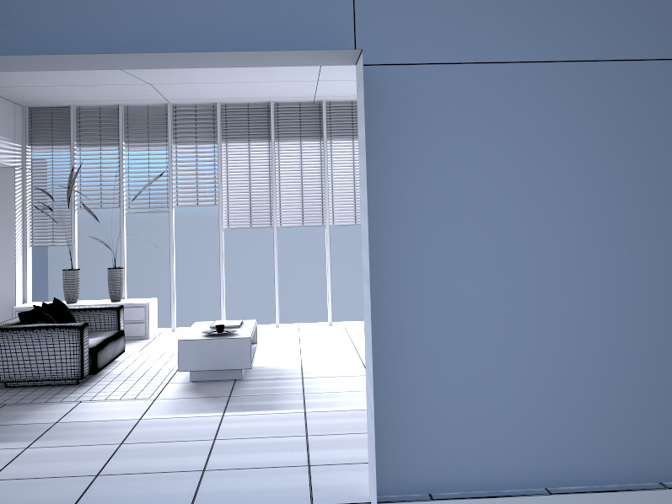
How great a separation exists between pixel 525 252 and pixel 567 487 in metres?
1.23

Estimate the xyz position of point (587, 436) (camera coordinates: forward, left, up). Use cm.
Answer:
(398, -130, -95)

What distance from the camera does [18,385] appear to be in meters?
6.75

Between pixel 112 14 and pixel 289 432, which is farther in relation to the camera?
pixel 289 432

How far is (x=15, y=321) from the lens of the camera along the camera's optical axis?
7019 millimetres

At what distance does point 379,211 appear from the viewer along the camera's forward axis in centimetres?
387

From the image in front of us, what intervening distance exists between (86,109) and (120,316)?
11.1 ft

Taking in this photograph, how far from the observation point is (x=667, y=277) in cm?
397

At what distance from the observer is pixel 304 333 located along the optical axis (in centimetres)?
951

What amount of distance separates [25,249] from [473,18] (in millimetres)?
7769

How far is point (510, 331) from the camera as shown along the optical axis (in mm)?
3935

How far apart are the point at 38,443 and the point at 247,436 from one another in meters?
1.38

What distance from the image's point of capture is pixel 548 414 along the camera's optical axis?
13.0 feet

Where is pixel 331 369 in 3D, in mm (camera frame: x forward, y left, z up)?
(7181, 41, -1106)

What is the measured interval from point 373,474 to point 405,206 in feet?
4.32

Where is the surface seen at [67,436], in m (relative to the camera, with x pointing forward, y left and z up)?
(5.15, 1.82, -1.24)

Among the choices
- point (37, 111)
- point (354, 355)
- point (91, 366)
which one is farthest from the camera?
point (37, 111)

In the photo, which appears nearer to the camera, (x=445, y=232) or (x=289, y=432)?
(x=445, y=232)

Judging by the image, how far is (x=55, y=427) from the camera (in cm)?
539

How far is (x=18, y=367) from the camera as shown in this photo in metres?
6.62

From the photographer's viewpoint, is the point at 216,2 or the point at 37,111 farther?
the point at 37,111

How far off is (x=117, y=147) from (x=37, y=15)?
21.1 ft

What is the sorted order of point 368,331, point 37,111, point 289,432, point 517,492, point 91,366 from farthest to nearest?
point 37,111, point 91,366, point 289,432, point 517,492, point 368,331
